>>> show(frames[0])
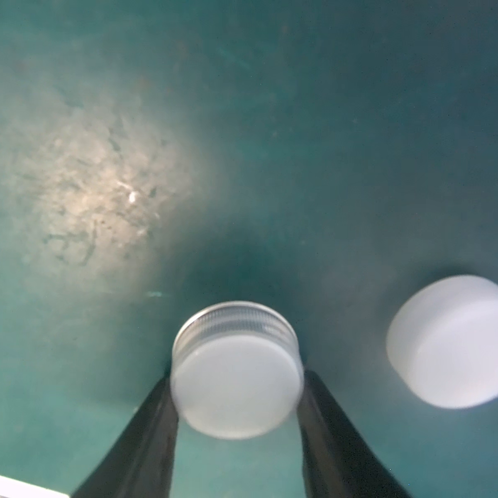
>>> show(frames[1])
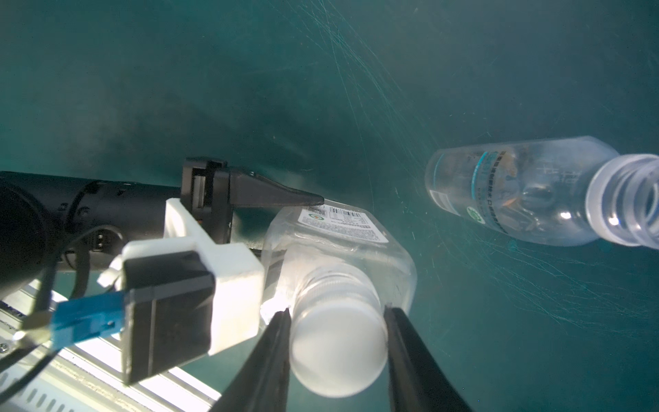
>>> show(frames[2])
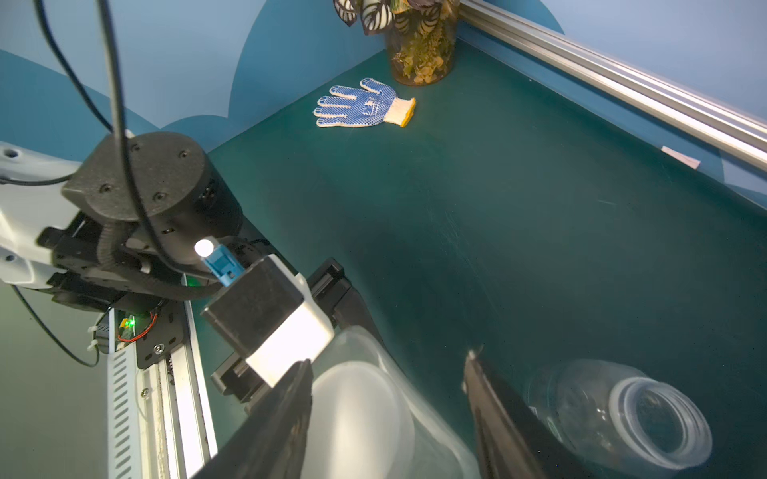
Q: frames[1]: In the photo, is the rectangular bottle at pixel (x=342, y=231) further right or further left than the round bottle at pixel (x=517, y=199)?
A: left
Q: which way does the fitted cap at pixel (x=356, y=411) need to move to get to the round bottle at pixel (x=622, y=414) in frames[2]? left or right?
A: right
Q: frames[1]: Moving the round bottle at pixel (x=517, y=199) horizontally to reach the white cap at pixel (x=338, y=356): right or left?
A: left
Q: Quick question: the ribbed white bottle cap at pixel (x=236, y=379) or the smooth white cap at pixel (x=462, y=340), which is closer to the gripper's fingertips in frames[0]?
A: ribbed white bottle cap
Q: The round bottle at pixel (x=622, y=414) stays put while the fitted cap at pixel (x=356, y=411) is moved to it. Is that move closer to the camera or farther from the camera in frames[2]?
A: farther
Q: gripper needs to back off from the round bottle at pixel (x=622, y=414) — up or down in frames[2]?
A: up
